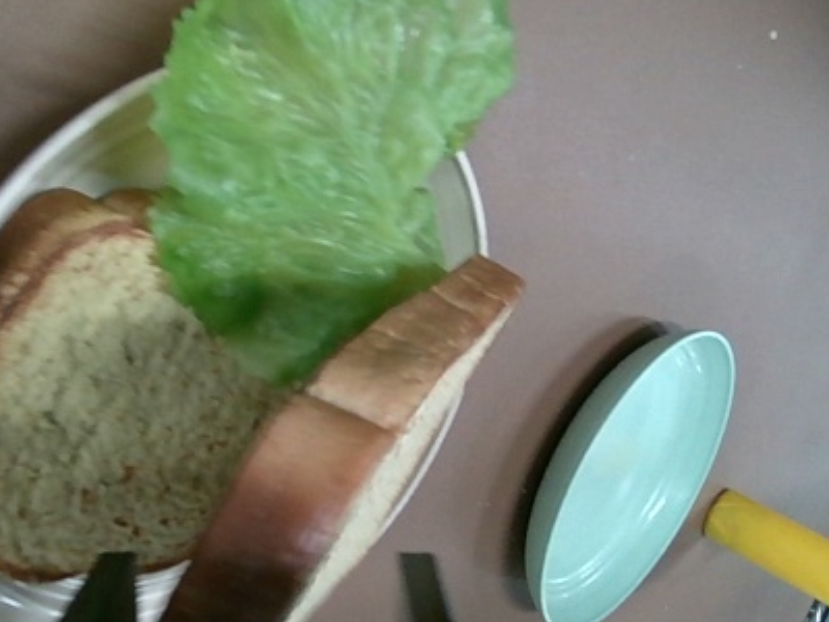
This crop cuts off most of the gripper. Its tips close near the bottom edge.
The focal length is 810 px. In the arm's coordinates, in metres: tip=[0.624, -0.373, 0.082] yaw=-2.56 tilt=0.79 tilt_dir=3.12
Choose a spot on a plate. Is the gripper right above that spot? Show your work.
Plate: at (635, 455)
Where the gripper would land: (118, 440)
Error right in the picture ≈ 0.340 m
Error up in the picture ≈ -0.209 m
Picture right, in the arm's axes = (cos(yaw), sin(yaw)) = (cos(-2.56), sin(-2.56)) = (-0.836, -0.549)
Picture up, in the arm's axes = (-sin(yaw), cos(yaw)) = (0.549, -0.836)
Move = error right × picture right + error up × picture up = 0.340 × (-0.836, -0.549) + (-0.209) × (0.549, -0.836) = (-0.399, -0.012) m
New position = tip + move = (0.624, -0.373) + (-0.399, -0.012) = (0.225, -0.385) m
Length of the move = √((-0.399)² + (-0.012)²) = 0.399 m
Lined up (within 0.02 m)? 0.399 ≥ 0.02, so no
